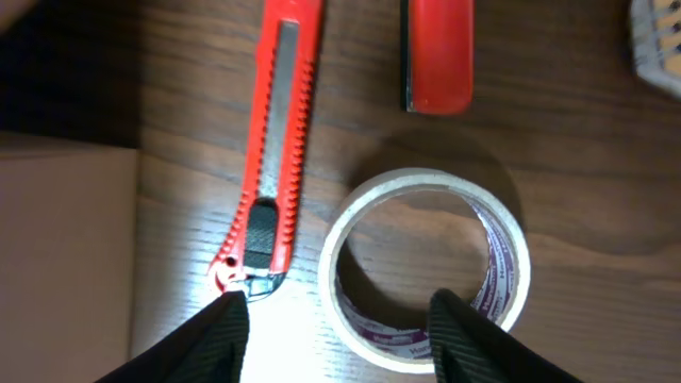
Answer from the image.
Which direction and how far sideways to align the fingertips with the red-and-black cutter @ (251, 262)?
Left by 40 millimetres.
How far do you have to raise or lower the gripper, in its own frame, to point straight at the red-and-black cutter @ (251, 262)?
Down by 25 millimetres.
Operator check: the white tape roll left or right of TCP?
Right.
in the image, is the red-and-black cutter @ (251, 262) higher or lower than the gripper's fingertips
Higher.
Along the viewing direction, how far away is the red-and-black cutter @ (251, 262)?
159 millimetres.
